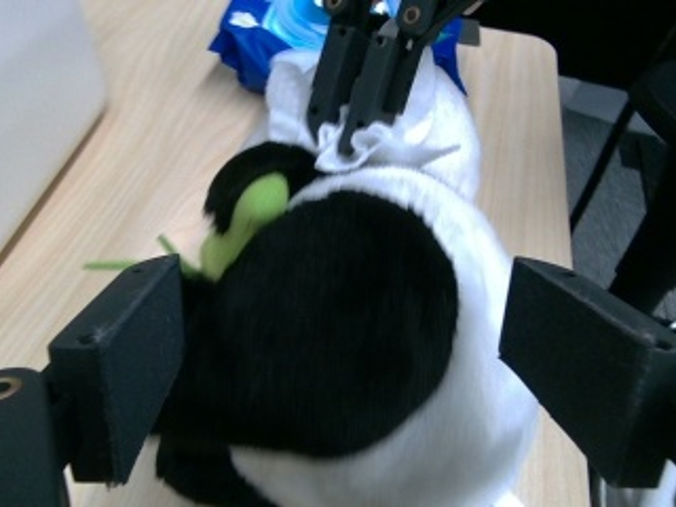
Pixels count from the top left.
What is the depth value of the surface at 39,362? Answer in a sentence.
Looking through the camera, the surface at 39,362 is about 0.232 m away.
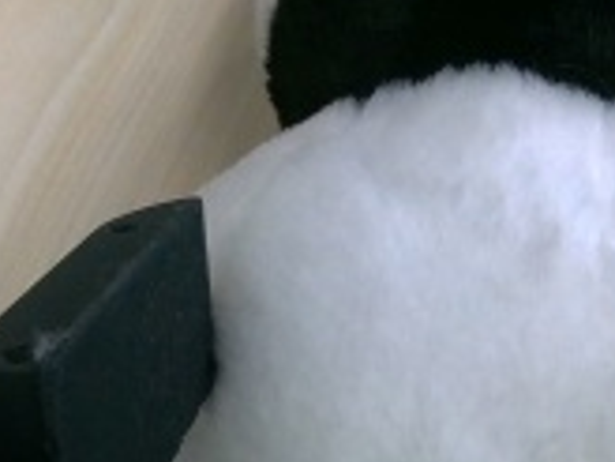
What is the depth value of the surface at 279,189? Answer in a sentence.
Looking through the camera, the surface at 279,189 is about 0.110 m away.
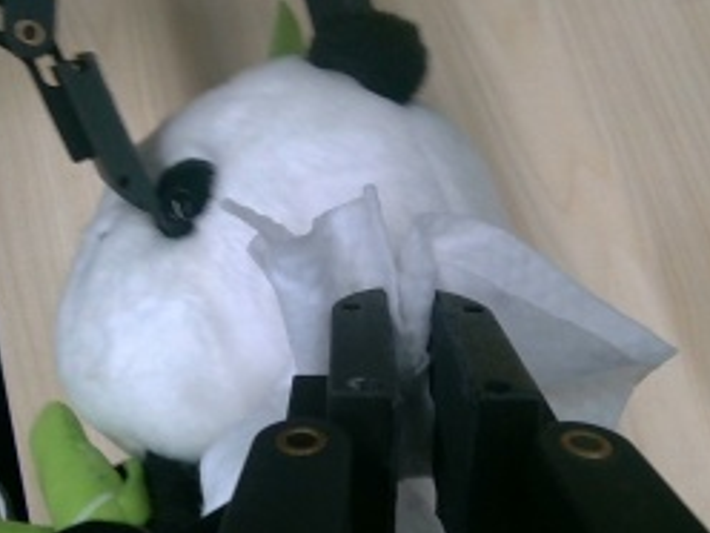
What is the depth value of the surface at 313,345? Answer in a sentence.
Looking through the camera, the surface at 313,345 is about 0.102 m away.
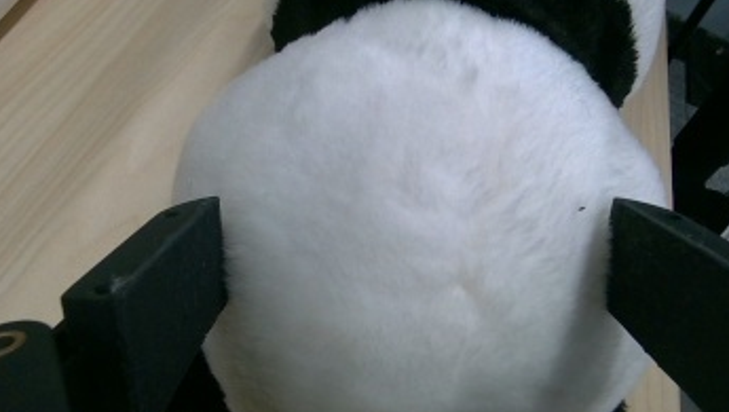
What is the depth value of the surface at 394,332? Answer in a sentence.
Looking through the camera, the surface at 394,332 is about 0.078 m away.
